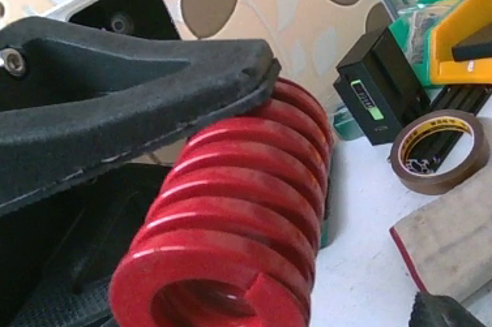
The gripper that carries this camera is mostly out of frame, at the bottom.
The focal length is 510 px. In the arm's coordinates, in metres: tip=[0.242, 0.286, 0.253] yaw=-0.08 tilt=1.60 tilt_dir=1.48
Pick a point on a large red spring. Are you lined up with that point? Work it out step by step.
Large red spring: at (236, 266)
Where the gripper would land if it went straight down: (276, 324)
Error right in the image ≈ 0.010 m (as if seen from straight overhead; perspective puts the point's pixel left of the landing spot)
Error up in the image ≈ -0.017 m (as if seen from straight overhead; perspective puts the point's pixel above the landing spot)
Image right, in the arm's axes = (cos(yaw), sin(yaw)) = (cos(-0.08), sin(-0.08)) = (0.997, -0.080)
Image up, in the arm's axes = (-sin(yaw), cos(yaw)) = (0.080, 0.997)
Move = error right * image right + error up * image up = 0.010 * (0.997, -0.080) + (-0.017) * (0.080, 0.997) = (0.009, -0.018) m
Target = tip + move = (0.242, 0.286) + (0.009, -0.018) = (0.251, 0.268) m
Length of the move = sqrt(0.009^2 + (-0.018)^2) = 0.02012 m
Lined up (within 0.02 m)? 0.02012 >= 0.02, so no
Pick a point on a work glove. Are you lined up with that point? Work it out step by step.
Work glove: at (471, 233)
Where the gripper would land if it went straight down: (276, 324)
Error right in the image ≈ 0.038 m
Error up in the image ≈ 0.281 m
Image right, in the arm's axes = (cos(yaw), sin(yaw)) = (cos(-0.08), sin(-0.08)) = (0.997, -0.080)
Image up, in the arm's axes = (-sin(yaw), cos(yaw)) = (0.080, 0.997)
Move = error right * image right + error up * image up = 0.038 * (0.997, -0.080) + 0.281 * (0.080, 0.997) = (0.060, 0.277) m
Target = tip + move = (0.242, 0.286) + (0.060, 0.277) = (0.302, 0.563) m
Length of the move = sqrt(0.060^2 + 0.277^2) = 0.283 m
Lined up (within 0.02 m)? 0.283 >= 0.02, so no
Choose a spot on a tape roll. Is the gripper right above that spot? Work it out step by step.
Tape roll: at (422, 181)
Where the gripper would land if it went straight down: (276, 324)
Error right in the image ≈ 0.022 m
Error up in the image ≈ 0.379 m
Image right, in the arm's axes = (cos(yaw), sin(yaw)) = (cos(-0.08), sin(-0.08)) = (0.997, -0.080)
Image up, in the arm's axes = (-sin(yaw), cos(yaw)) = (0.080, 0.997)
Move = error right * image right + error up * image up = 0.022 * (0.997, -0.080) + 0.379 * (0.080, 0.997) = (0.052, 0.376) m
Target = tip + move = (0.242, 0.286) + (0.052, 0.376) = (0.294, 0.662) m
Length of the move = sqrt(0.052^2 + 0.376^2) = 0.380 m
Lined up (within 0.02 m)? 0.380 >= 0.02, so no
